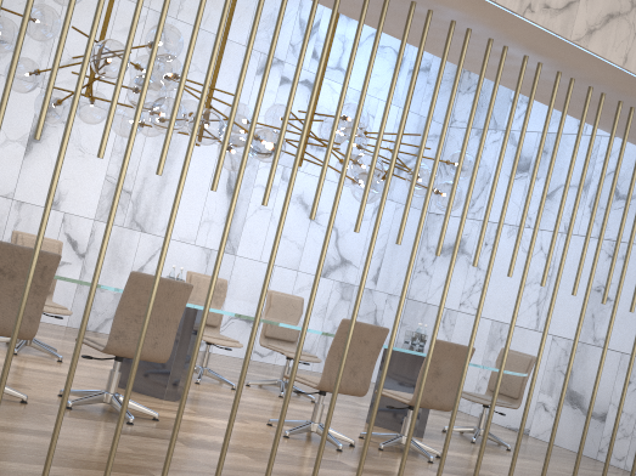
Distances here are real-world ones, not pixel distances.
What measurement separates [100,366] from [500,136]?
279 inches

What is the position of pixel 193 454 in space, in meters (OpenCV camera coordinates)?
(-0.76, 1.33, 6.62)

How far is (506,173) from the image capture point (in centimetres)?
1432

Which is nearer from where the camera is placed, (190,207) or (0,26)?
(0,26)

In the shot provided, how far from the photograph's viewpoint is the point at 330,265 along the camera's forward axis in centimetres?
1431

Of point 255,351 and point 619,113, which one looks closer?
point 619,113

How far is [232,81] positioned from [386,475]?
21.8 feet

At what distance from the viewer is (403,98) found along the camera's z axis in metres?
14.7

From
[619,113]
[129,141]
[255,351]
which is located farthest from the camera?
[255,351]

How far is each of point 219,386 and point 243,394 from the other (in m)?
0.26

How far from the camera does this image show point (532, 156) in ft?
46.0

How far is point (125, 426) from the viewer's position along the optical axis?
696cm

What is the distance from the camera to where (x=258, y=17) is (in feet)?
13.2

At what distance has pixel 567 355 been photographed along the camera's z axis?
1295cm

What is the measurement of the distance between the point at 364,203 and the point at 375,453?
453 centimetres

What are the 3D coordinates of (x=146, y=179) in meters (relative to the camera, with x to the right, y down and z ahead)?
(-2.00, -0.69, 12.49)

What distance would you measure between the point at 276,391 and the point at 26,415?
15.7 feet

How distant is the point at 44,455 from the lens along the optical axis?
556cm

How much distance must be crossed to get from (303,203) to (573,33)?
9.34 metres

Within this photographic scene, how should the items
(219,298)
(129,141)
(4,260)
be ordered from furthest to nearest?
(219,298)
(4,260)
(129,141)

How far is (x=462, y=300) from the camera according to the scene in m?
14.4

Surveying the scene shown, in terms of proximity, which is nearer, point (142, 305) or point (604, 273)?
point (142, 305)

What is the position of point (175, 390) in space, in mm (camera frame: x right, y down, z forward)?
(-1135, 1216, 8567)
